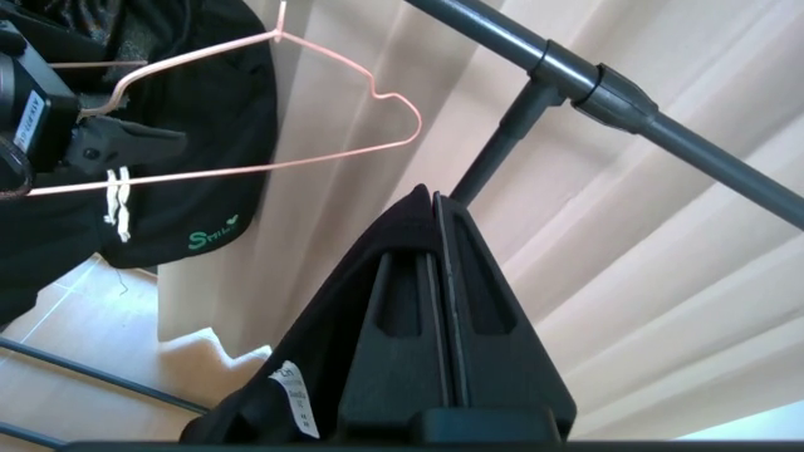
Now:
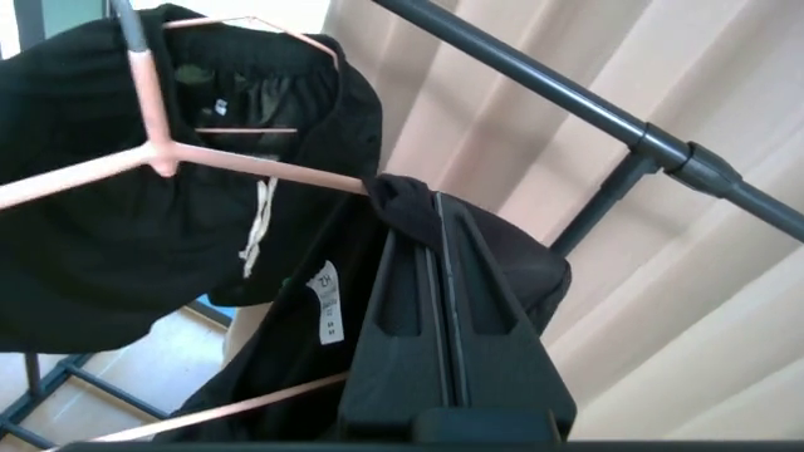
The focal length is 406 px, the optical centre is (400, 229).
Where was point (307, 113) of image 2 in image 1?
[164, 40]
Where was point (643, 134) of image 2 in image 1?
[543, 57]
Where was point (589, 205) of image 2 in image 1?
[489, 146]
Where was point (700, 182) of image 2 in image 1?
[609, 115]
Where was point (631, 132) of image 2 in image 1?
[529, 54]
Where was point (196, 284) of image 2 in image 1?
[73, 252]
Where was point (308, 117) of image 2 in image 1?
[165, 43]
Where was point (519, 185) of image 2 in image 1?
[440, 115]
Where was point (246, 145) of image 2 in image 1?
[85, 84]
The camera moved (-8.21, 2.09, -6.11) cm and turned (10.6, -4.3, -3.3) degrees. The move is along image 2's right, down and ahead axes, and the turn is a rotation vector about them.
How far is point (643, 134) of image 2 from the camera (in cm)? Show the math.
Same point in image 1: (543, 57)
Lens distortion: small
Corrected for the turn = (543, 57) rotated by (-10.6, 4.3, 3.3) degrees = (576, 145)
Disparity in x = 576 − 643 = -67 px
Pixels from centre = 576 − 400 = 176 px
Depth = (focal length × move right − pixels from centre × move ahead) ÷ disparity = (406 × (-8.21) − 176 × (-6.11)) ÷ (-67) = (-3333.26 − (-1075.36)) ÷ (-67) = -2257.9 ÷ (-67) = 33.7 cm
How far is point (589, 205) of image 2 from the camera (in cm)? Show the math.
Same point in image 1: (489, 146)
Lens distortion: small
Corrected for the turn = (489, 146) rotated by (-10.6, 4.3, 3.3) degrees = (522, 227)
Disparity in x = 522 − 589 = -67 px
Pixels from centre = 522 − 400 = 122 px
Depth = (focal length × move right − pixels from centre × move ahead) ÷ disparity = (406 × (-8.21) − 122 × (-6.11)) ÷ (-67) = (-3333.26 − (-745.42)) ÷ (-67) = -2587.84 ÷ (-67) = 38.6 cm
